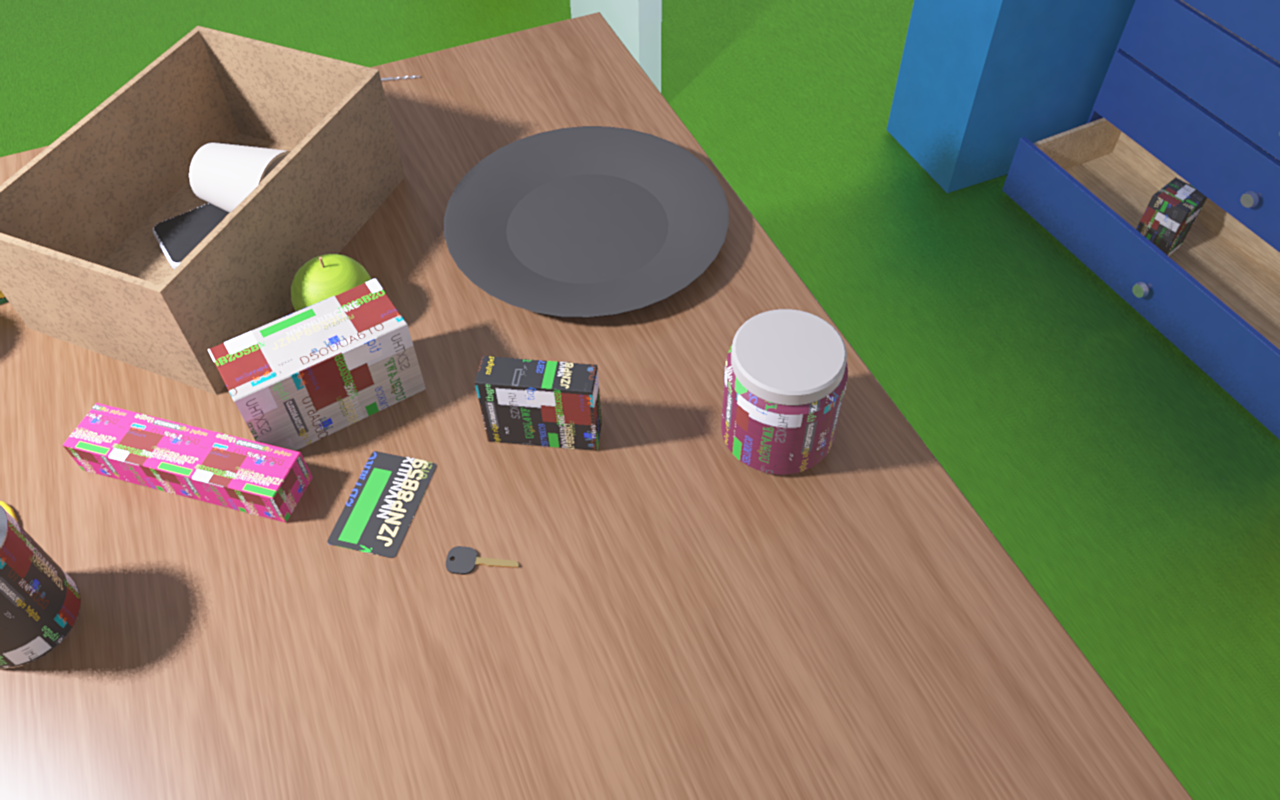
Which is at less depth: the card at pixel column 382, row 504 or the spot at pixel column 393, row 102?
[a] the spot at pixel column 393, row 102
[b] the card at pixel column 382, row 504
b

How far is the key at pixel column 470, row 560 from where the picture was taken?
[a] 28.4 inches
[b] 18.8 inches
a

Find the distance between the jar at pixel column 783, row 391 and the camera.
[a] 27.2 inches
[b] 16.2 inches
a

Which is nearest the camera out of the plate at pixel column 586, row 221 and the spot at pixel column 725, row 156?
[a] the spot at pixel column 725, row 156
[b] the plate at pixel column 586, row 221
b

